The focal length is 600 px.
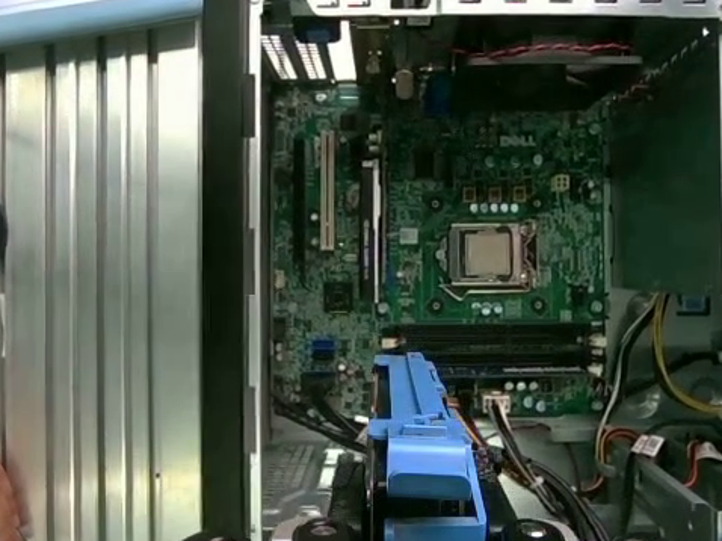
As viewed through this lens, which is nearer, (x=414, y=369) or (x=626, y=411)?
(x=414, y=369)

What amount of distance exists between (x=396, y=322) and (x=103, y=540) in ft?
0.925

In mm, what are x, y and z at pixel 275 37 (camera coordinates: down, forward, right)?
(-136, 344, -50)

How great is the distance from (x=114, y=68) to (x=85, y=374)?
23.6 centimetres

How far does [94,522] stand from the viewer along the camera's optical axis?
467 mm

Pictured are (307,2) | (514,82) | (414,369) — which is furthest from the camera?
(514,82)

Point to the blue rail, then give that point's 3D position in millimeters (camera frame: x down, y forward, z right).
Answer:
(419,451), at (39, 131, 13)

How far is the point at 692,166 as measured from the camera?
12.64 inches

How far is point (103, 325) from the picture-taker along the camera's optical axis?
466mm

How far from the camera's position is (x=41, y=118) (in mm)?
464

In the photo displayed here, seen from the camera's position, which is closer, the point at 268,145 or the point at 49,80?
the point at 268,145

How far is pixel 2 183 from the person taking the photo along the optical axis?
1.531 feet

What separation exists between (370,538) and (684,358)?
39.0 cm

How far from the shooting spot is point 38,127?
1.523 feet

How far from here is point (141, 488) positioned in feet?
1.524

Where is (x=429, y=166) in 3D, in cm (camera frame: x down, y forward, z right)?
(-7.6, 43.5, 5.0)

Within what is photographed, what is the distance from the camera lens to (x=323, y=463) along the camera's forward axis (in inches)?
15.50

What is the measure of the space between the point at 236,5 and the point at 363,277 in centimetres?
16.8
